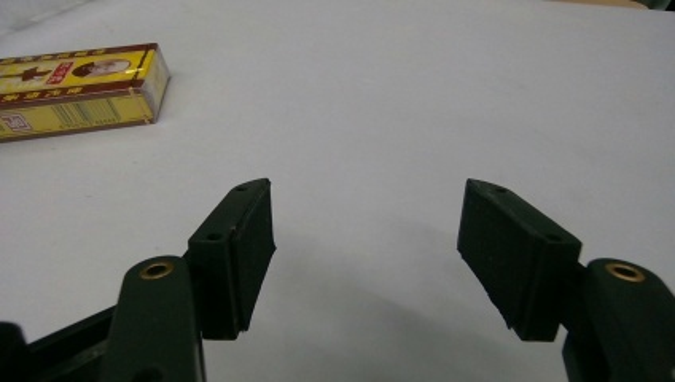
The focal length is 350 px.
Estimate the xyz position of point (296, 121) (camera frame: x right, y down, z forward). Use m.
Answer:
(-0.023, -0.040, 0.201)

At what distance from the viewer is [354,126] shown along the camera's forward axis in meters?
0.196

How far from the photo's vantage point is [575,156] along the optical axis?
0.173 metres

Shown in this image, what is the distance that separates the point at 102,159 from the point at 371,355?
170 mm

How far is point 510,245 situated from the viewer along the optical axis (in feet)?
0.254

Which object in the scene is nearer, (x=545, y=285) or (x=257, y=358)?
(x=545, y=285)

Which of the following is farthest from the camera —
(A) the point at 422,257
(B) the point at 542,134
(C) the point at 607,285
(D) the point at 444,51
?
(D) the point at 444,51

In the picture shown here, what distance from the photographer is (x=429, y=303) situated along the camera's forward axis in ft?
0.408

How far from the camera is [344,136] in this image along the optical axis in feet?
0.625

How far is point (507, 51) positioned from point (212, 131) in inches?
8.40

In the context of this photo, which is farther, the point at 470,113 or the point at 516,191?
the point at 470,113

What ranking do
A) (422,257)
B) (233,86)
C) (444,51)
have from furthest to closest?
(444,51) → (233,86) → (422,257)

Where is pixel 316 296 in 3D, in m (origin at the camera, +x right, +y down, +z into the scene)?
(-0.008, 0.039, 0.128)

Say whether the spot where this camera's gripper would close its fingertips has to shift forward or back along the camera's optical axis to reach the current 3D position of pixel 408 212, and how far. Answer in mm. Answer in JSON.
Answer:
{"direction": "forward", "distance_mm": 40}

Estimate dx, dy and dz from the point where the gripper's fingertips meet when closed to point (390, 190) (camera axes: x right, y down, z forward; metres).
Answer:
(0.016, -0.007, 0.050)

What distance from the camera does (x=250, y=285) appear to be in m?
0.079

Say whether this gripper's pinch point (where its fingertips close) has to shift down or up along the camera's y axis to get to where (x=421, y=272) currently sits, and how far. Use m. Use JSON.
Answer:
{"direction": "down", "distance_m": 0.025}

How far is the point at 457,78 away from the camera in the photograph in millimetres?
227

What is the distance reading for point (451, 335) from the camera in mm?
117

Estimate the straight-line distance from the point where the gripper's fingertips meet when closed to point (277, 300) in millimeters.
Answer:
48

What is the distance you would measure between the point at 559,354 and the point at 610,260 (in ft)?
0.203

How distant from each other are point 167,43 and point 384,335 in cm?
28.1

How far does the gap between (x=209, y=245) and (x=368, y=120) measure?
0.487 feet

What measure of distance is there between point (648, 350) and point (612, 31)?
0.317 m

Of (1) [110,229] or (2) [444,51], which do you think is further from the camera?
(2) [444,51]

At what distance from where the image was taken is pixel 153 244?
0.146 meters

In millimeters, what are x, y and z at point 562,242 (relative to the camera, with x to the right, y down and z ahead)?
(44, 10, 67)
